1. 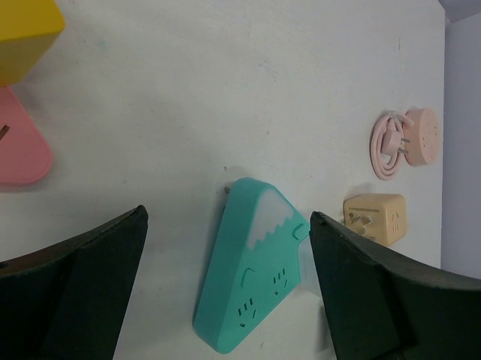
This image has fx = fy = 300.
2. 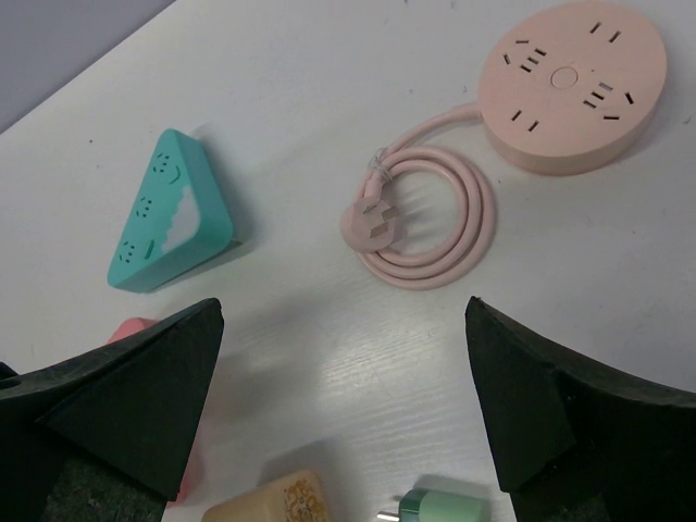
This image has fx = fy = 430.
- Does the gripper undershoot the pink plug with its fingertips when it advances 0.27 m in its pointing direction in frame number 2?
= No.
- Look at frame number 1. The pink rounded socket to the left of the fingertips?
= Yes.
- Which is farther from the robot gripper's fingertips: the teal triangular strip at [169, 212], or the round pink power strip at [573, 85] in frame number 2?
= teal triangular strip
